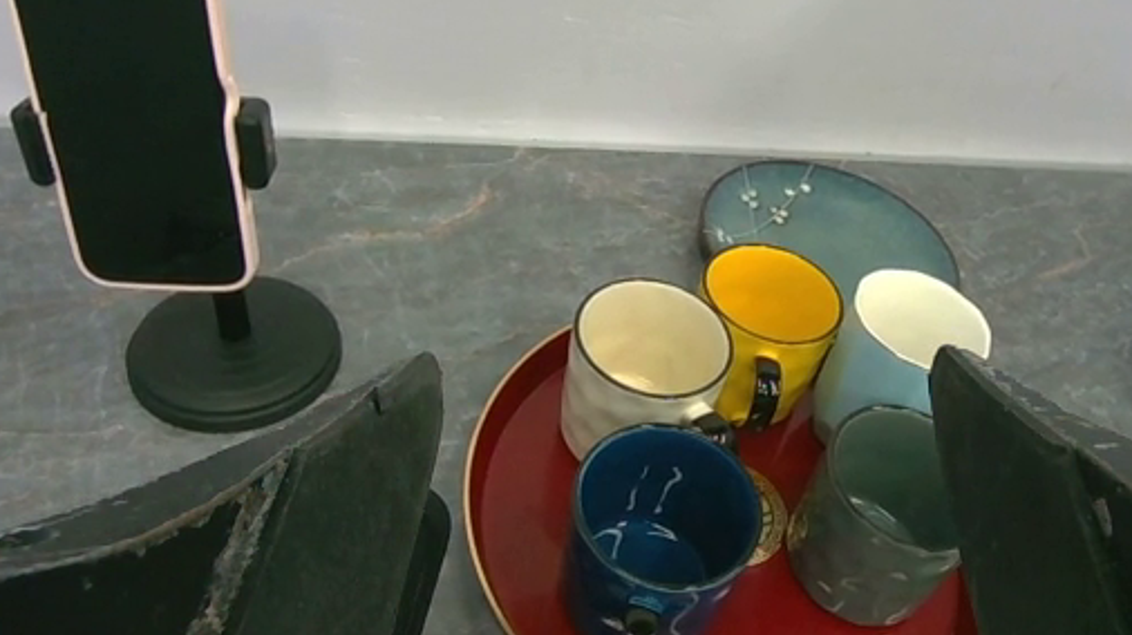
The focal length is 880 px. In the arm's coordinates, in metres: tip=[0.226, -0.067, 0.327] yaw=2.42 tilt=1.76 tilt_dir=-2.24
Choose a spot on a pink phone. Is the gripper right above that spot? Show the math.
Pink phone: pixel (137, 115)
Where the gripper would land: below the image
Error right in the image ≈ -0.208 m
Error up in the image ≈ 0.212 m
Image right, in the arm's axes = (cos(yaw), sin(yaw)) = (cos(2.42), sin(2.42)) = (-0.751, 0.661)
Image up, in the arm's axes = (-sin(yaw), cos(yaw)) = (-0.661, -0.751)
Move = error right × image right + error up × image up = -0.208 × (-0.751, 0.661) + 0.212 × (-0.661, -0.751) = (0.016, -0.297) m
Target = tip + move = (0.226, -0.067) + (0.016, -0.297) = (0.242, -0.364) m
Distance to move = √(0.016² + (-0.297)²) = 0.297 m
Lined up (within 0.02 m)? 0.297 ≥ 0.02, so no
